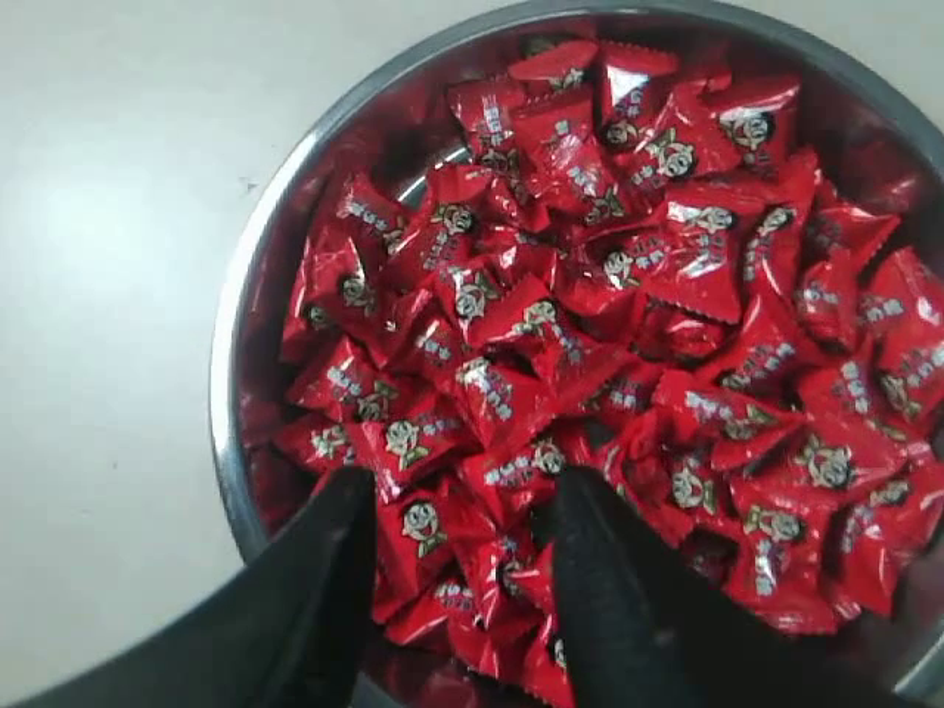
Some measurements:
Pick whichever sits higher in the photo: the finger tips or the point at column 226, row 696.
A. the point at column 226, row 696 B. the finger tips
B
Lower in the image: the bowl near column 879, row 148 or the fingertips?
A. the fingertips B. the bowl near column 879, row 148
A
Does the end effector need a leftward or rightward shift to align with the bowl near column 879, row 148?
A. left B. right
B
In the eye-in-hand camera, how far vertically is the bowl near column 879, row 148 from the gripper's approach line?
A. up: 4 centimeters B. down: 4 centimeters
A
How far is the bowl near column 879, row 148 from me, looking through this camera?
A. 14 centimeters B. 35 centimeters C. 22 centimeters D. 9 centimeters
C
